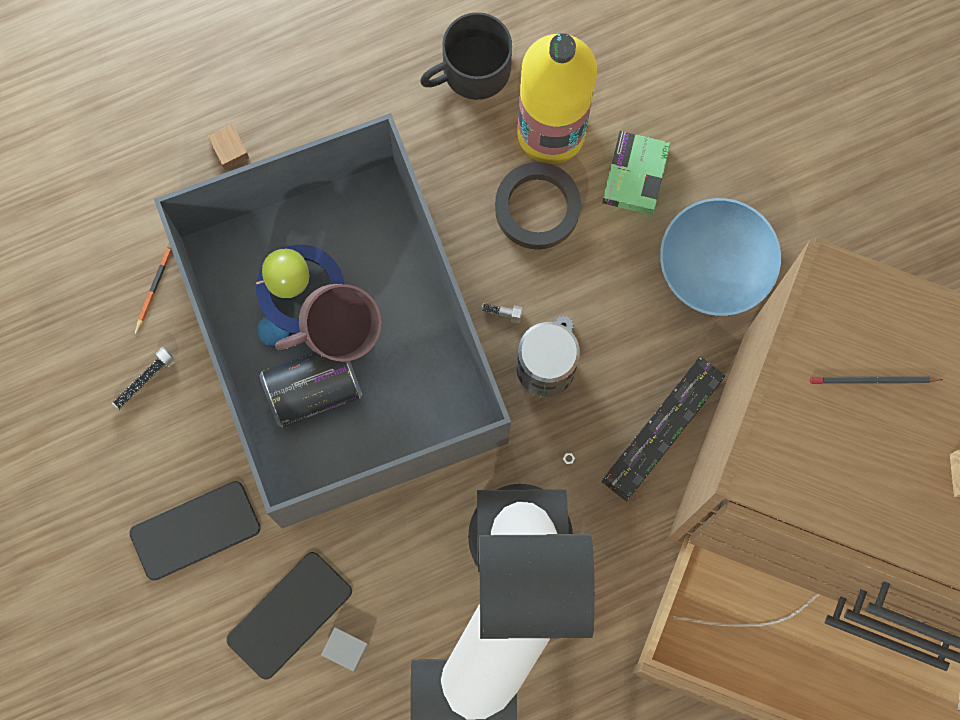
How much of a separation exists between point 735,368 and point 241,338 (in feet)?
2.025

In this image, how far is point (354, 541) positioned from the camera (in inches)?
91.55

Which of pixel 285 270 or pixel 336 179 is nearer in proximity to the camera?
pixel 285 270

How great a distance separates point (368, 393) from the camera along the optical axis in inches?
92.82

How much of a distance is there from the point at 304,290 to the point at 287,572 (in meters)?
0.356

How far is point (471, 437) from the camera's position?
2.185 m

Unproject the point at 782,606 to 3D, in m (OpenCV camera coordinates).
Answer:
(0.369, 0.301, 2.298)

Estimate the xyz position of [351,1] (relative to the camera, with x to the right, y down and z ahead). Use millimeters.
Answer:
(-168, -468, 2459)

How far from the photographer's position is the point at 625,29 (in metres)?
2.453

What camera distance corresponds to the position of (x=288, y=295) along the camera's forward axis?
89.65 inches

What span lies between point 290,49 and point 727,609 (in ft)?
2.976

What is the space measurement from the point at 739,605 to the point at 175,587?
69.1cm

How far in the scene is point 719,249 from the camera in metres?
2.394

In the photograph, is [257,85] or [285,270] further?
[257,85]

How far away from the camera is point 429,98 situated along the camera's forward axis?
7.987ft

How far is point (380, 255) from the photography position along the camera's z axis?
7.846 ft
